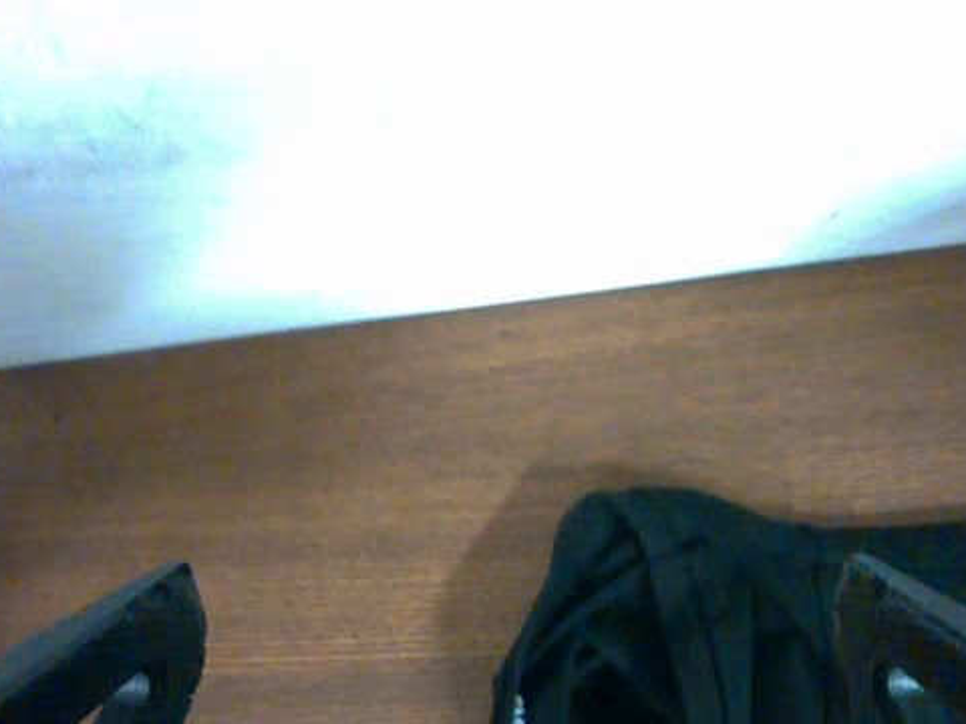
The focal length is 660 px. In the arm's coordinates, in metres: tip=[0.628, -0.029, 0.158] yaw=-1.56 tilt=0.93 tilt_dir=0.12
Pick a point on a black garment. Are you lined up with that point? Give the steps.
Black garment: pixel (679, 634)
Spot straight below the gripper: (582, 649)
Gap right in the image ≈ 0.035 m
Gap up in the image ≈ 0.006 m
Image right, in the arm's axes = (cos(yaw), sin(yaw)) = (cos(-1.56), sin(-1.56)) = (0.011, -1.000)
Image up, in the arm's axes = (-sin(yaw), cos(yaw)) = (1.000, 0.011)
Move = gap right × image right + gap up × image up = 0.035 × (0.011, -1.000) + 0.006 × (1.000, 0.011) = (0.006, -0.035) m
Goal = tip + move = (0.628, -0.029) + (0.006, -0.035) = (0.634, -0.064) m
Distance to move = √(0.006² + (-0.035)²) = 0.036 m
Lined up (within 0.02 m)? 0.036 ≥ 0.02, so no
